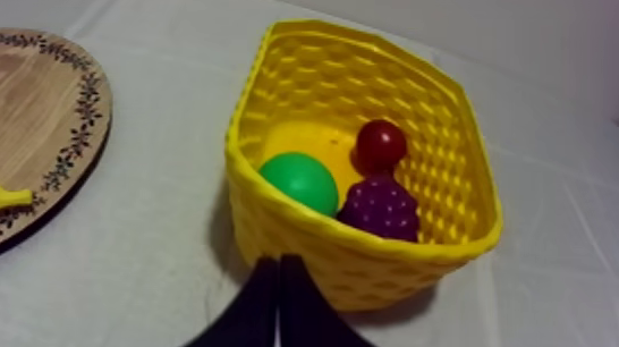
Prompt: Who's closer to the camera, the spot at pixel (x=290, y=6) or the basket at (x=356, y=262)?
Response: The basket at (x=356, y=262)

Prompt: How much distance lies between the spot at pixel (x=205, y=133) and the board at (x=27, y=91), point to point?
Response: 18.0 cm

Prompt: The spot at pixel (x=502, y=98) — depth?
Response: 58.7 cm

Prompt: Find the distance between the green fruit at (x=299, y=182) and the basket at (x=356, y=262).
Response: 7.0 cm

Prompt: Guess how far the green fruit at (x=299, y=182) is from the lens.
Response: 27.8 cm

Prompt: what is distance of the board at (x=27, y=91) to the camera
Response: 34.6 cm

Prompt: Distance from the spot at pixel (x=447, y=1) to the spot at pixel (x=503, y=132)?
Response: 21.2 cm

